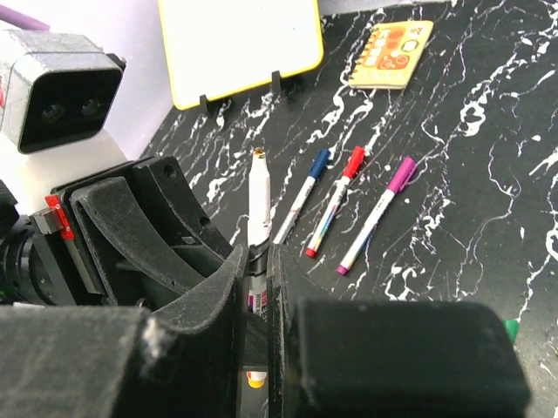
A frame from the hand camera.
Q: With the gripper at the image centre, which of its sides is more likely to bump the green cap at (512, 326), right or left?
A: Right.
Q: Sharing only one half of the picture, right or left, which half would mostly leave out the green cap at (512, 326)?
A: Left.
